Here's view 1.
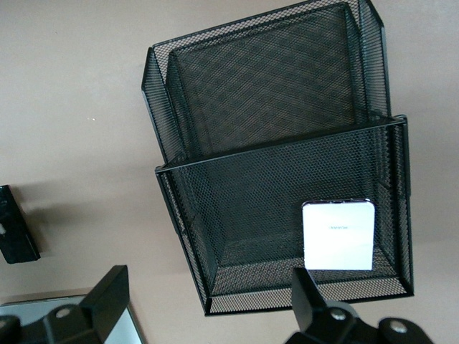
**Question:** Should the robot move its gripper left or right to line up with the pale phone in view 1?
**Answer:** right

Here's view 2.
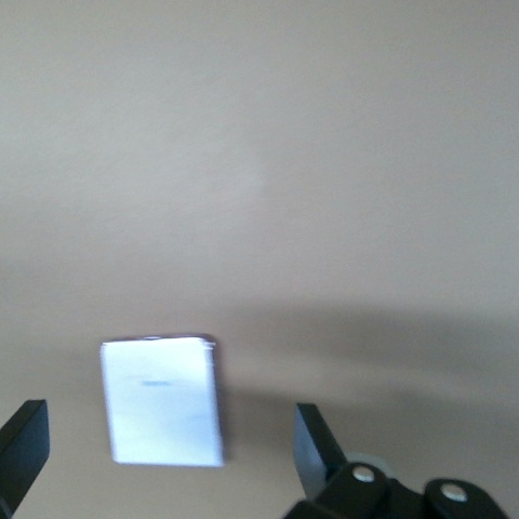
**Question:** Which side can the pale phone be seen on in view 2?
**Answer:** left

